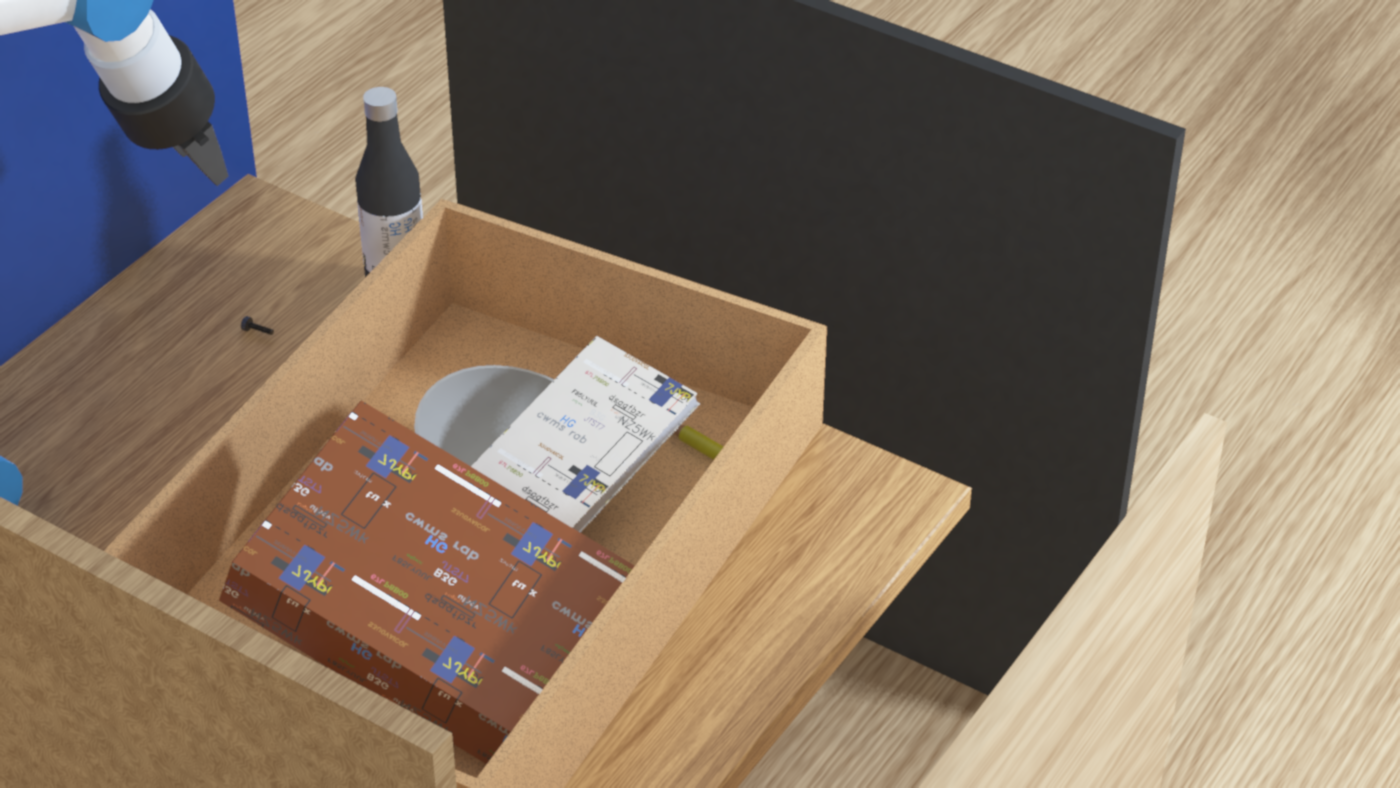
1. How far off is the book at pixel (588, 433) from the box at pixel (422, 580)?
0.8 feet
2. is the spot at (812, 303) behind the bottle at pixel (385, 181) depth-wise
Yes
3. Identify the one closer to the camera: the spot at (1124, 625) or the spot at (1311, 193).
The spot at (1124, 625)
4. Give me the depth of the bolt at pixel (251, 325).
8.4 feet
